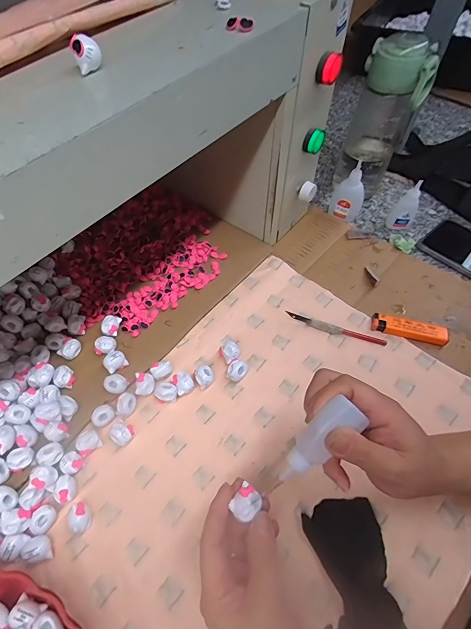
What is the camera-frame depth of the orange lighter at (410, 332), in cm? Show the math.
Edge pixels: (371, 321), (449, 338)
Physical size across the line of sight: about 9.7 cm
Apparent size = sqrt((449 - 371)^2 + (338 - 321)^2) = 80 px
Focal length: about 350 px
Depth = focal length * physical size / apparent size = 350 * 9.7 / 80 = 42.4 cm
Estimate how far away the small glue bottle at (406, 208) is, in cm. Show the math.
Edge pixels: (423, 180), (386, 226)
Physical size across the line of sight: about 8.6 cm
Apparent size = sqrt((423 - 386)^2 + (226 - 180)^2) = 59 px
Depth = focal length * physical size / apparent size = 350 * 8.6 / 59 = 51.0 cm
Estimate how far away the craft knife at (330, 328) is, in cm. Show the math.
Edge pixels: (288, 315), (386, 345)
Physical size across the line of sight: about 12.7 cm
Apparent size = sqrt((386 - 288)^2 + (345 - 315)^2) = 102 px
Depth = focal length * physical size / apparent size = 350 * 12.7 / 102 = 43.6 cm
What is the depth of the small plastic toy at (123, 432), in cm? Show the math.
Edge pixels: (129, 424), (115, 445)
Physical size across the line of sight: about 2.7 cm
Apparent size = sqrt((129 - 115)^2 + (445 - 424)^2) = 25 px
Depth = focal length * physical size / apparent size = 350 * 2.7 / 25 = 37.8 cm
